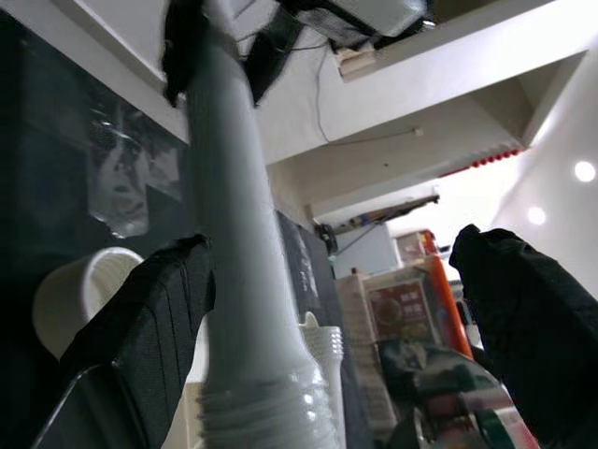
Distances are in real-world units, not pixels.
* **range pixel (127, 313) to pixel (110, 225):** 26.0 centimeters.
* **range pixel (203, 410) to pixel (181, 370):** 3.1 centimeters.
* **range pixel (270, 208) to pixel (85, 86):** 24.1 centimeters.
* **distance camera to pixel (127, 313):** 6.5 centimeters.
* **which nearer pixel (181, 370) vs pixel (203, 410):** Pixel (181, 370).
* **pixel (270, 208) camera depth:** 15.6 centimeters.
